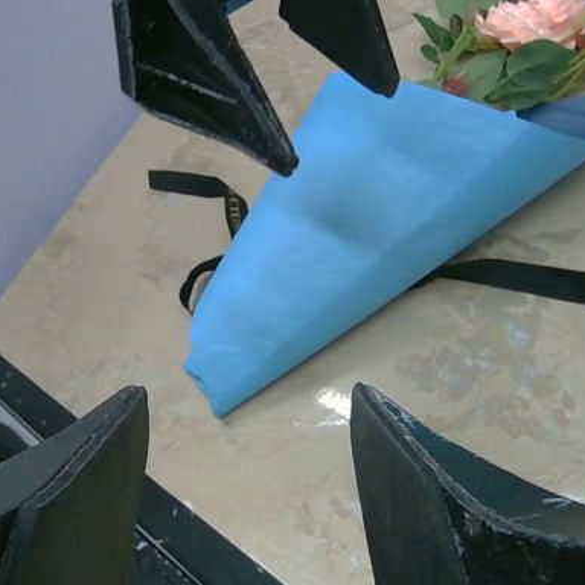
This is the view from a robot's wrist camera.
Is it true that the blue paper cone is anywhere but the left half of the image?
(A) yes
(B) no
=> A
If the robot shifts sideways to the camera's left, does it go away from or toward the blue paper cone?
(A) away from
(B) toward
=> A
